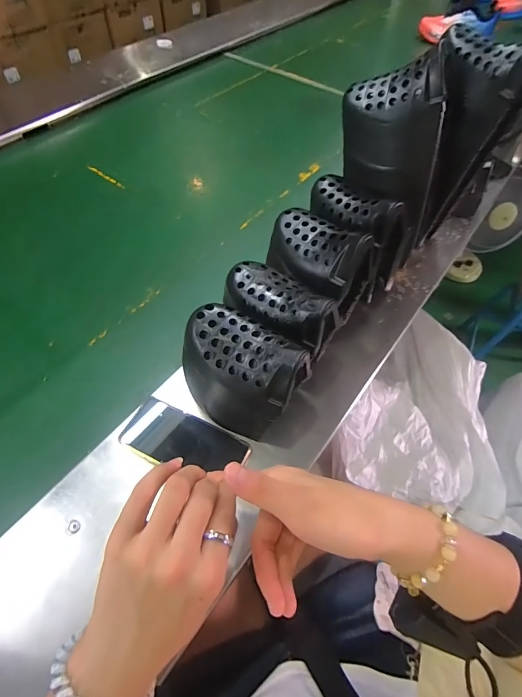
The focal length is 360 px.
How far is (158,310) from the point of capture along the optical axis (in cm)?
64.7

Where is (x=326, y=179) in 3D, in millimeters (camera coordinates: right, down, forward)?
(98, -253, 543)

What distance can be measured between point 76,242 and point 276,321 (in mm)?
541

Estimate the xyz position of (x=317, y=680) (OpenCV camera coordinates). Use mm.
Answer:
(60, 356, 381)

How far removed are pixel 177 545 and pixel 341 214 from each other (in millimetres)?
459

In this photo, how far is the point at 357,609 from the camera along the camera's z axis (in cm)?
47.0

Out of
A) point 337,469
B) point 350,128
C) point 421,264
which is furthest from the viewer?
point 337,469

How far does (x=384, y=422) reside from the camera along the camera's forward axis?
793 millimetres

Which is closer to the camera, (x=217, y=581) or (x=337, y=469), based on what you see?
(x=217, y=581)

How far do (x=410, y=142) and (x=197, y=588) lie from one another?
0.575 meters

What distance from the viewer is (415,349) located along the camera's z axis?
3.432 ft

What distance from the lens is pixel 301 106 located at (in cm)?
108.9

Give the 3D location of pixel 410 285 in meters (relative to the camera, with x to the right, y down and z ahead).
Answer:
(0.272, -0.113, 0.650)

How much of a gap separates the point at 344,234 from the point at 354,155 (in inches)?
7.41

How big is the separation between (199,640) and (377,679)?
0.741ft

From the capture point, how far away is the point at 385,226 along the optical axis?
478 millimetres

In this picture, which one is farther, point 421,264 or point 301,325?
point 421,264

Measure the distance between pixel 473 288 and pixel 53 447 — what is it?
1.833 meters

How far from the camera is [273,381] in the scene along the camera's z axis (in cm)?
36.9

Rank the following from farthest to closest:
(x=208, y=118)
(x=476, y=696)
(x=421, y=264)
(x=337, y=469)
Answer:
(x=208, y=118)
(x=337, y=469)
(x=421, y=264)
(x=476, y=696)

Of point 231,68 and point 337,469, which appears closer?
point 337,469

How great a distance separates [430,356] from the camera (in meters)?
1.010

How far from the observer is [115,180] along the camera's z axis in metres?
0.866
